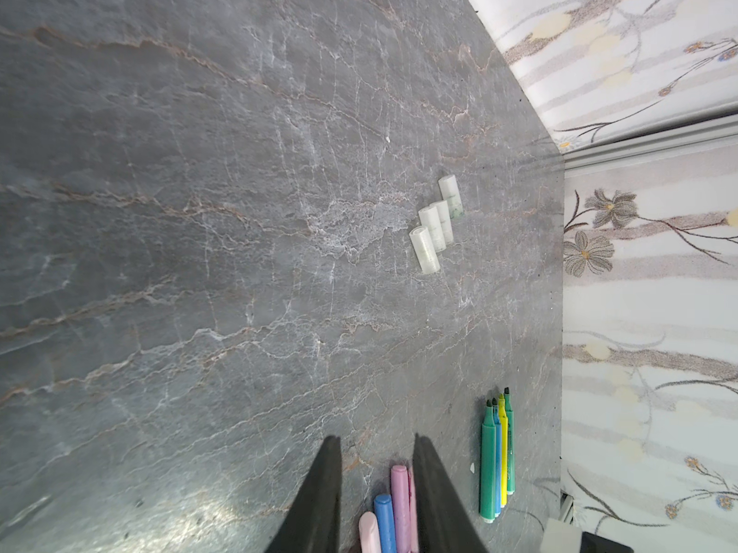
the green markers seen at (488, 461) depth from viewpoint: 341 mm
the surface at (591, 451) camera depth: 671 mm
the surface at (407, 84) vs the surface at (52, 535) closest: The surface at (52, 535)
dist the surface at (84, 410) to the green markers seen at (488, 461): 358 mm
